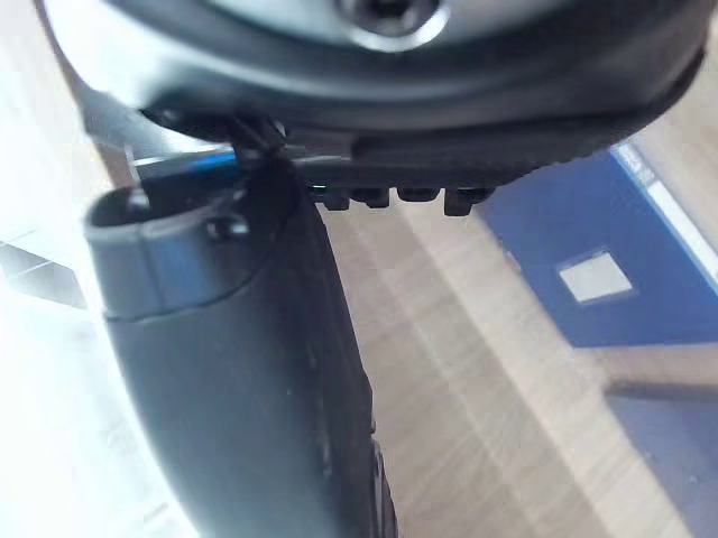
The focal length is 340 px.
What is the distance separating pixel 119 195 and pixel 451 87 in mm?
51

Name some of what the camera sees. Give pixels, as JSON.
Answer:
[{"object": "labelled folder", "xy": [610, 275]}]

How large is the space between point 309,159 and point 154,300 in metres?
0.039

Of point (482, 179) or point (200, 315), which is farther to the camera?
point (482, 179)

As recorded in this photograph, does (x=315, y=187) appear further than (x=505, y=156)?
Yes

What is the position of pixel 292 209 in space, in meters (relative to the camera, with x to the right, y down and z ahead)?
(-0.014, -0.012, 0.060)

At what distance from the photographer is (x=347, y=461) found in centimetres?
6.6

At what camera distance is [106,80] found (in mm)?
48

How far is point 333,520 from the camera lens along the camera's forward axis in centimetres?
6.4

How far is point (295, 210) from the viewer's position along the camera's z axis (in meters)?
0.061

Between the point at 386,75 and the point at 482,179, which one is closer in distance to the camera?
the point at 386,75

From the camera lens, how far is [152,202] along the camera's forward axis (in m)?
0.049

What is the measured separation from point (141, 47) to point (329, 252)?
0.147ft

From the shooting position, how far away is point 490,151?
6.2 centimetres

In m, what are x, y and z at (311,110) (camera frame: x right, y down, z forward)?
(-0.009, -0.025, 0.051)

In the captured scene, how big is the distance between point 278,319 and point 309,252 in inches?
0.57

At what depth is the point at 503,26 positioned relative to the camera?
0.140 feet

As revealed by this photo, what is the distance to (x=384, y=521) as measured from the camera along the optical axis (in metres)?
0.095
